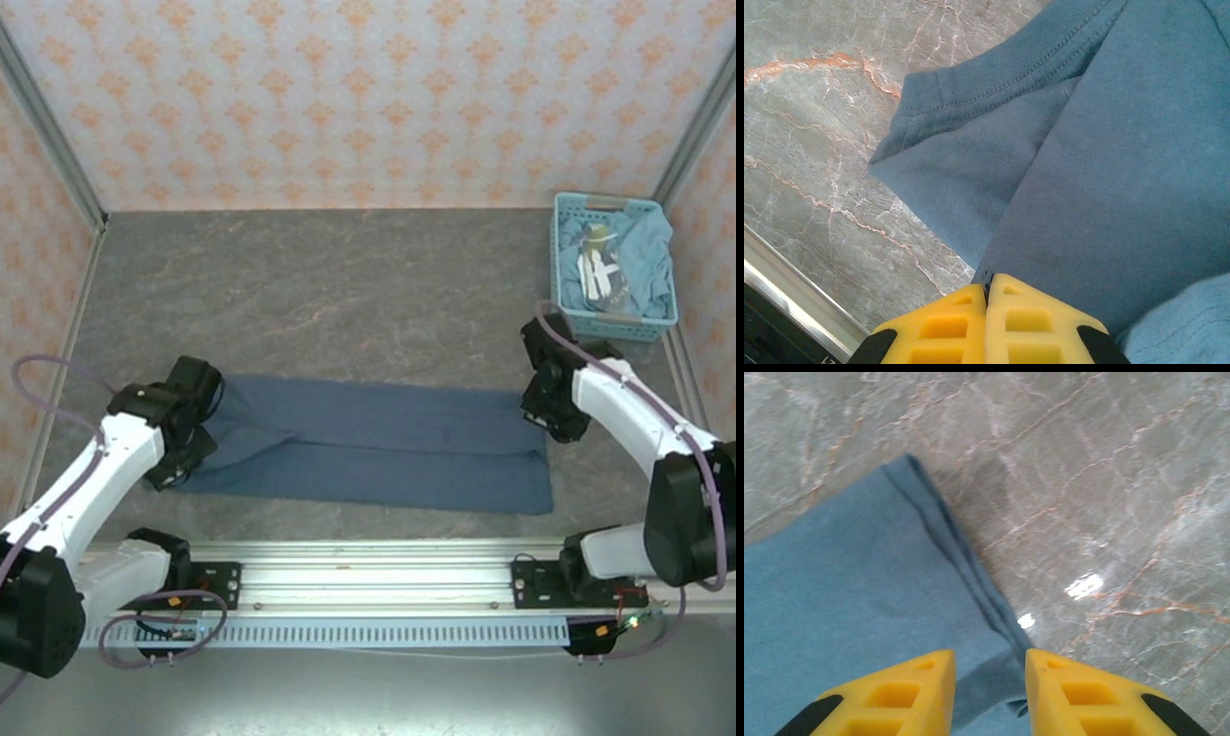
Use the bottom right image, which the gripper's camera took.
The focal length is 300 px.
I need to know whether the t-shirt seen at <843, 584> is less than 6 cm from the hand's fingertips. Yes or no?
No.

